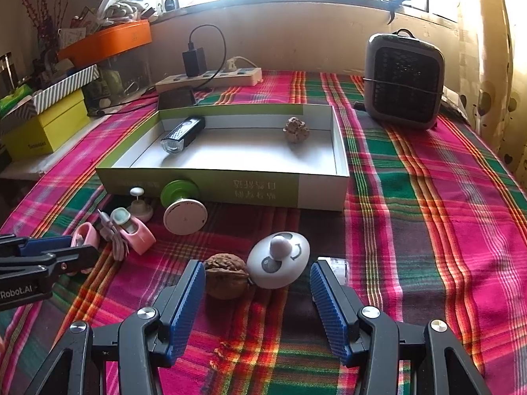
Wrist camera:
If a ripple spread out evenly in all directions from the camera, which object would it pass first, the knobbly nut located at column 295, row 129 or the walnut?
the walnut

Numbering them 1 and 2 from the left in this photo, which gets number 1, the charger or the knobbly nut located at column 295, row 129?
the charger

If a second camera were placed far out along the first camera's view direction, facing back at it, which object would it see as closer, the white egg-shaped gadget or the grey fan heater?
the grey fan heater

Quick one: tapping the knobbly nut located at column 295, row 129 to move it nearer the green-and-white spool. right or left side, as seen in the image?
right

If you removed whichever of the green-and-white spool or the grey fan heater is further right in the image, which would remain?
the green-and-white spool

Copying the photo's arrangement of the charger and the white egg-shaped gadget onto a shelf, which side would the white egg-shaped gadget occupy, right or left?
right

